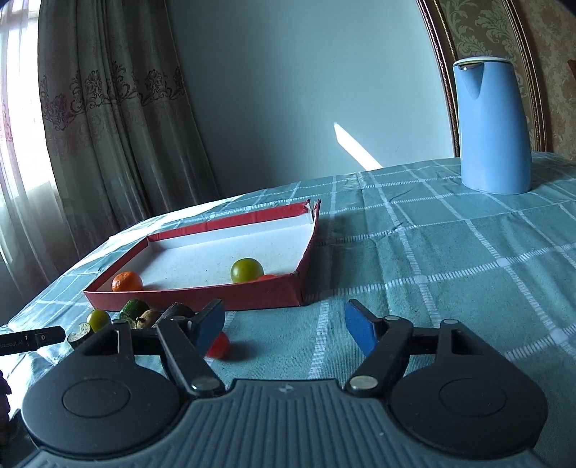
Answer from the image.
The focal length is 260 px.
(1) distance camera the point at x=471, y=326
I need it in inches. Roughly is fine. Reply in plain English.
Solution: The range from the camera to the point at x=471, y=326 is 6 in.
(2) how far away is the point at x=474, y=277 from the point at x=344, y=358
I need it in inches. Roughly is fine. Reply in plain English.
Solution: Straight-line distance, the point at x=344, y=358 to the point at x=474, y=277: 5 in.
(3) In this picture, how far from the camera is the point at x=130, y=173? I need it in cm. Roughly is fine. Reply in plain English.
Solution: The z-distance from the camera to the point at x=130, y=173 is 99 cm.
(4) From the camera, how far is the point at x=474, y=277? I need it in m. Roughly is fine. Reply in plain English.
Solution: The point at x=474, y=277 appears at a camera distance of 0.19 m.
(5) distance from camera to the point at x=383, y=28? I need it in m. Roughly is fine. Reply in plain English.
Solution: The camera sees the point at x=383, y=28 at a depth of 0.76 m.
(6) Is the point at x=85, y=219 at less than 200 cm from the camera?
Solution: yes
